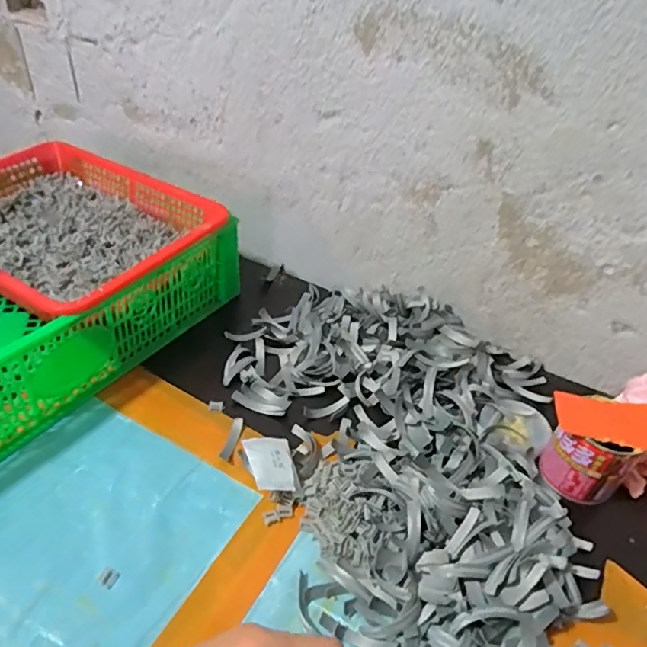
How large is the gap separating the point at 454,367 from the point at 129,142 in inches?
20.76

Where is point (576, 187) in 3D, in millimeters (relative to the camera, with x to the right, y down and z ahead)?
(227, -120, 511)

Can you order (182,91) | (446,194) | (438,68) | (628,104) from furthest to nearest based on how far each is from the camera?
(182,91) > (446,194) > (438,68) > (628,104)

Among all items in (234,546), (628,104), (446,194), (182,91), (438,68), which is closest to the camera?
(234,546)

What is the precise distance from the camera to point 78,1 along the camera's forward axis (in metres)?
0.674

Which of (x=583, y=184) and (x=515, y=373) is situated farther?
(x=515, y=373)

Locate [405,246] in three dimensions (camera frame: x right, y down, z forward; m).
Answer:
(0.091, -0.084, 0.620)

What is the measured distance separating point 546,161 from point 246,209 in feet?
1.171

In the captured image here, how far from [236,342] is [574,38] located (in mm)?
399

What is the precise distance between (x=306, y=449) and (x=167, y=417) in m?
0.136

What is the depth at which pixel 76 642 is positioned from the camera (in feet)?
1.075

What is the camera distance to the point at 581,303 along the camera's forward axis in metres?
0.559

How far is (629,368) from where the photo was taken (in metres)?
0.563

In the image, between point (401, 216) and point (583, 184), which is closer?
point (583, 184)

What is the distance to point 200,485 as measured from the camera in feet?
1.441

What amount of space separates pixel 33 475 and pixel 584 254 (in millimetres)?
537

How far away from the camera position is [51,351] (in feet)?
1.474

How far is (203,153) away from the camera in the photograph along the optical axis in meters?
0.699

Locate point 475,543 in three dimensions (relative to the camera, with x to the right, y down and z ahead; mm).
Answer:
(114, 167, 394)

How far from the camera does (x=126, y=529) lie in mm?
395

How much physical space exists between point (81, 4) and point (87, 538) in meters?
0.621

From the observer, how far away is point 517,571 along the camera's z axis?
1.229ft

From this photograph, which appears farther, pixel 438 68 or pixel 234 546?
pixel 438 68
